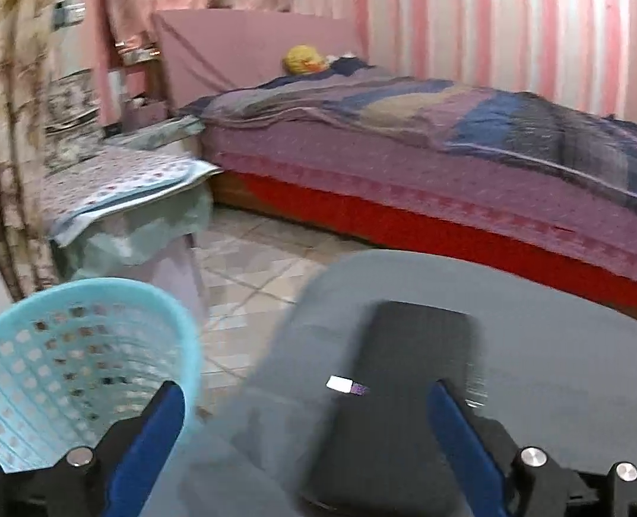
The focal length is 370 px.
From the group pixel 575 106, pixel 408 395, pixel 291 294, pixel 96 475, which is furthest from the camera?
pixel 575 106

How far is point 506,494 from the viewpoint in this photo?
5.9cm

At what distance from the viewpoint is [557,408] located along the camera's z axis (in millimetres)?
182

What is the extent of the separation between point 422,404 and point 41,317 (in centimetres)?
35.0

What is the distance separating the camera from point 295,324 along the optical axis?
0.900 feet

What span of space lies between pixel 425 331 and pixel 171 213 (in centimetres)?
68.5

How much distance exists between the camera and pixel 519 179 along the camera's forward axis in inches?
35.17

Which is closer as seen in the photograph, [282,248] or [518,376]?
[518,376]

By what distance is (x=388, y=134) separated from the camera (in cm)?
105.8

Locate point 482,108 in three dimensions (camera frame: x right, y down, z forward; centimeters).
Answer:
(59.0, -54.4, 114.2)

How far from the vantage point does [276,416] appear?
0.652ft

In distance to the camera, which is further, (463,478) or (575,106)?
(575,106)

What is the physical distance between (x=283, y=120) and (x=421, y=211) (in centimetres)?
57.7

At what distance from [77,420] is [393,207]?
1.046 meters

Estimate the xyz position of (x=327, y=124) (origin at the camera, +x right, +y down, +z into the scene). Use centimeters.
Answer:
(3.2, -44.5, 115.5)

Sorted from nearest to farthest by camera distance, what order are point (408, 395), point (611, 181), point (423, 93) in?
point (408, 395) → point (611, 181) → point (423, 93)

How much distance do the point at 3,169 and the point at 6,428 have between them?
390 mm

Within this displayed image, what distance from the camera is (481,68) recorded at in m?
2.397

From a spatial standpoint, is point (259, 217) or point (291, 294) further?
point (259, 217)

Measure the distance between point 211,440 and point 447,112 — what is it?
1.145m

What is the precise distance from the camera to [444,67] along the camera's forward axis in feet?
8.390

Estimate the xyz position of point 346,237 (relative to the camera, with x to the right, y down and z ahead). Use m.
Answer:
(0.109, -0.083, 1.429)

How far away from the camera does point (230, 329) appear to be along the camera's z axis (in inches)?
39.15
